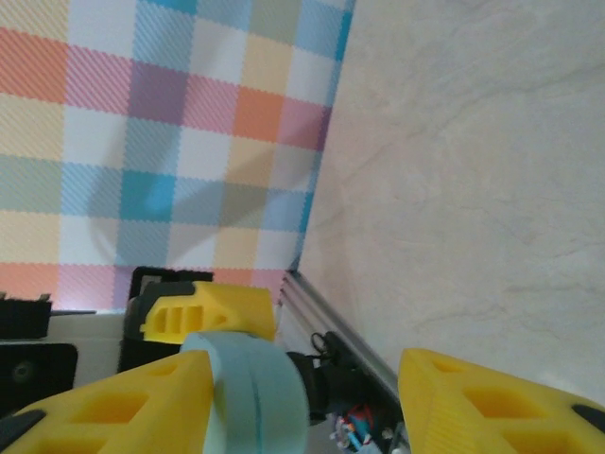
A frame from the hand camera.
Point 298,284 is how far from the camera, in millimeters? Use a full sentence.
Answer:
From where the picture was taken, point 298,284 is about 746 millimeters away.
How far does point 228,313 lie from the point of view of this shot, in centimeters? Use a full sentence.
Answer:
In camera coordinates, point 228,313 has a depth of 14.3 centimeters.
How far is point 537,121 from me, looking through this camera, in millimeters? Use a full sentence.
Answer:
The estimated depth of point 537,121 from the camera is 334 millimeters.
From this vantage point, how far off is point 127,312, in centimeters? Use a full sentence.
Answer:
The distance between the lens and point 127,312 is 18.2 centimeters.
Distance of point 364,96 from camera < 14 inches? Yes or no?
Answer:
no
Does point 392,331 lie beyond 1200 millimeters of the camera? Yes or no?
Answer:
no
